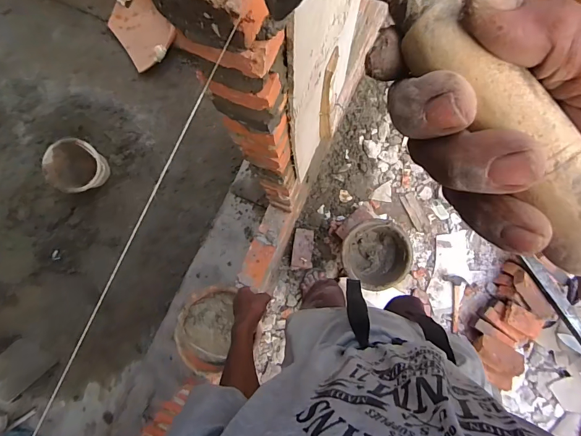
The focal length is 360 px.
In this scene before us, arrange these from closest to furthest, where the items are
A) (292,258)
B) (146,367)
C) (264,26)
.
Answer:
(264,26)
(292,258)
(146,367)

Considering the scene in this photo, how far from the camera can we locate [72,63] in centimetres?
197.8

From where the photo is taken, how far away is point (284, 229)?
1.26 metres

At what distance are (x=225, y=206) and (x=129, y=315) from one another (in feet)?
2.81

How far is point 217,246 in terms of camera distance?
2002mm

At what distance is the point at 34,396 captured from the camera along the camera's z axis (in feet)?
6.69

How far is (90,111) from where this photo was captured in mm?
2041

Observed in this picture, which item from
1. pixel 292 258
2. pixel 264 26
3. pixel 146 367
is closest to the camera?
pixel 264 26

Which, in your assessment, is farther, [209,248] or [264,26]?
[209,248]

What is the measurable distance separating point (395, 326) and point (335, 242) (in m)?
0.92

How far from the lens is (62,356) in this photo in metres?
2.09

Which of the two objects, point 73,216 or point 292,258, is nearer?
point 292,258

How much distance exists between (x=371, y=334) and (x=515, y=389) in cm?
127.6

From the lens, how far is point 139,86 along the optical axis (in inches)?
88.50

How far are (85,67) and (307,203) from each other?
1507 millimetres

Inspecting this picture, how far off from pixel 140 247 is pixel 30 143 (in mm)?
878

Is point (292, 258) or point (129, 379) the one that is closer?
point (292, 258)

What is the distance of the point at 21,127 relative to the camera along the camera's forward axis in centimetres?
218.2

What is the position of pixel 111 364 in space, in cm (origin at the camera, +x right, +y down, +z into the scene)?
(-102.3, 83.8, 207.4)

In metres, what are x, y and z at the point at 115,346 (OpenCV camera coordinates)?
(-1.002, 0.736, 2.075)

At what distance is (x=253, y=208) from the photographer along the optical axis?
6.602 ft

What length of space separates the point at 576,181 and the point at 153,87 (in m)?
2.49

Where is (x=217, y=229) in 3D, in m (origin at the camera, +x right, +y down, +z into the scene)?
(-0.409, 0.062, 2.005)
